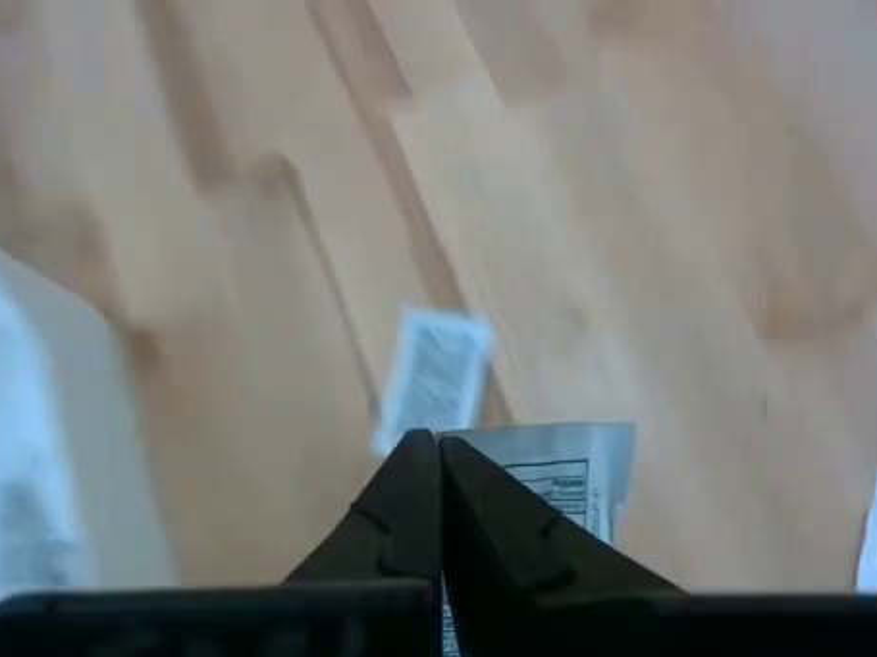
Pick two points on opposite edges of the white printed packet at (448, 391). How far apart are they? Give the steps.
Real span ≈ 3.4 cm
Endpoints: (391, 378), (480, 399)
Apparent span = sqrt((480 - 391)^2 + (399 - 378)^2) = 91 px
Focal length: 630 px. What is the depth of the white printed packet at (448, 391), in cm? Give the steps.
Distance from the camera = focal length * real span / apparent span = 630 * 3.4 / 91 = 23.5 cm
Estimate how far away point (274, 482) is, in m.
0.234
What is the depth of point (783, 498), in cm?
20.0
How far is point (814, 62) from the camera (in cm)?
22.5
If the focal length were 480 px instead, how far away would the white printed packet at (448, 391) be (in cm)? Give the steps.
Distance from the camera = focal length * real span / apparent span = 480 * 3.4 / 91 = 17.9 cm
